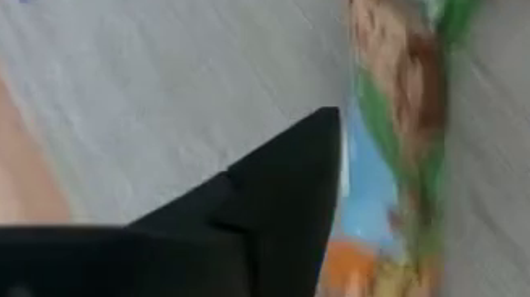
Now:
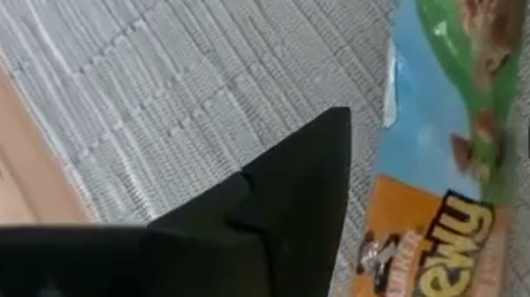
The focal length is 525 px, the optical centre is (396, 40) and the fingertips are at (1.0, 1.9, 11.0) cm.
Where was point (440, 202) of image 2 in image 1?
[380, 261]
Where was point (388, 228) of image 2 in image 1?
[338, 284]
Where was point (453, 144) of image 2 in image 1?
[388, 214]
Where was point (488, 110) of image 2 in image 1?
[415, 185]
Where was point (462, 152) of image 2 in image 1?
[394, 221]
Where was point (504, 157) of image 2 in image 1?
[432, 221]
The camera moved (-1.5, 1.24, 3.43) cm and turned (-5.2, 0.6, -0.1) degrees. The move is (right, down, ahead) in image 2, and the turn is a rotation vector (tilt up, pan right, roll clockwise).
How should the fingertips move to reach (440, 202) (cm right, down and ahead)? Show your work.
Match in image 1: (380, 261)
Lens distortion: small
Without the rotation = (380, 261) rotated by (5.2, -0.6, 0.1) degrees = (375, 207)
Shift in x = 375 − 440 = -65 px
Pixels from centre = 375 − 396 = -21 px
Depth = (focal length × move right − pixels from centre × move ahead) ÷ shift = (525 × (-1.5) − (-21) × 3.43) ÷ (-65) = (-787.5 − (-72.03)) ÷ (-65) = -715.47 ÷ (-65) = 11.0 cm
Right of the camera = (x − centre x) × depth ÷ focal length = (440 − 396) × 11.0 ÷ 525 = 0.9 cm
Down from the camera = (y − centre y) × depth ÷ focal length = (202 − 40) × 11.0 ÷ 525 = 3.4 cm
From the fingertips = (right, down, depth) − fingertips = (0.9, 3.4, 11.0) − (1.0, 1.9, 11.0) = (-0.1, 1.5, 0.0) cm
Between the fingers? maybe
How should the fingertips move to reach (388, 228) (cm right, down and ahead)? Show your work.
Match in image 1: (338, 284)
Lens distortion: small
Without the rotation = (338, 284) rotated by (5.2, -0.6, 0.1) degrees = (334, 228)
Shift in x = 334 − 388 = -54 px
Pixels from centre = 334 − 396 = -62 px
Depth = (focal length × move right − pixels from centre × move ahead) ÷ shift = (525 × (-1.5) − (-62) × 3.43) ÷ (-54) = (-787.5 − (-212.66)) ÷ (-54) = -574.84 ÷ (-54) = 10.6 cm
Right of the camera = (x − centre x) × depth ÷ focal length = (388 − 396) × 10.6 ÷ 525 = -0.2 cm
Down from the camera = (y − centre y) × depth ÷ focal length = (228 − 40) × 10.6 ÷ 525 = 3.8 cm
From the fingertips = (right, down, depth) − fingertips = (-0.2, 3.8, 10.6) − (1.0, 1.9, 11.0) = (-1.2, 1.9, -0.4) cm
Between the fingers? maybe
